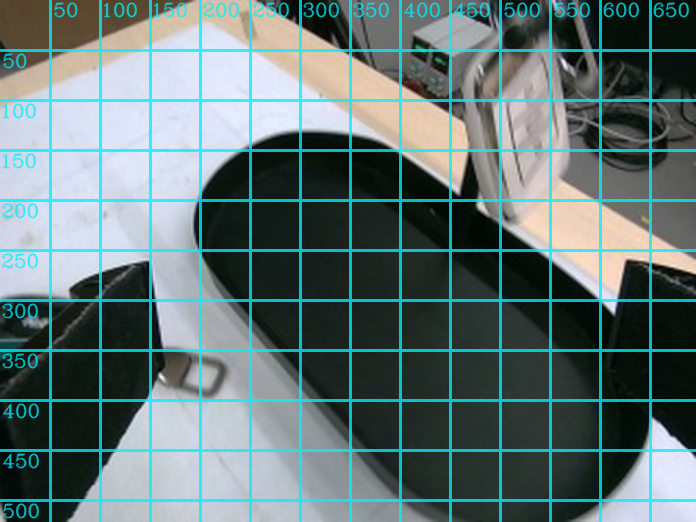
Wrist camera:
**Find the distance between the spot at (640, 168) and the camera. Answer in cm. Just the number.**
124.7

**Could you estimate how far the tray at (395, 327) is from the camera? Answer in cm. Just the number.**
28.8

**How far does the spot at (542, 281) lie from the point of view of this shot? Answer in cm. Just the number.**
29.2

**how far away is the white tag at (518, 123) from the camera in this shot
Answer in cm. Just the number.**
16.3

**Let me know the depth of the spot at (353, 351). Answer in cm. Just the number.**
27.9

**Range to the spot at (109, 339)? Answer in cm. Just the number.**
7.3

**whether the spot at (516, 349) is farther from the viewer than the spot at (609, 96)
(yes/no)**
No

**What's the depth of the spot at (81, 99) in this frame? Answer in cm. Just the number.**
43.0

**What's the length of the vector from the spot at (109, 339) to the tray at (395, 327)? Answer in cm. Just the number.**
22.6

